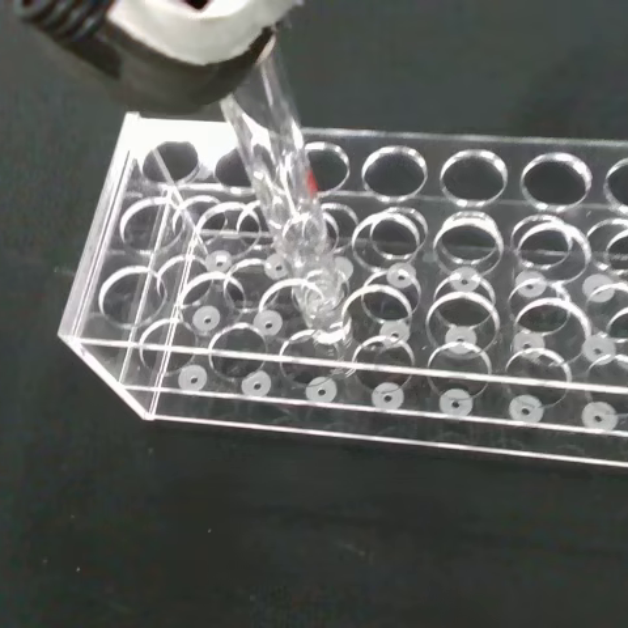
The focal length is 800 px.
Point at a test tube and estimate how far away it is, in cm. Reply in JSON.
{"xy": [259, 110], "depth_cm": 17.4}
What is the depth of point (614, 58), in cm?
34.3
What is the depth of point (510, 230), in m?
0.242
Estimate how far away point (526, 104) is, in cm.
33.7
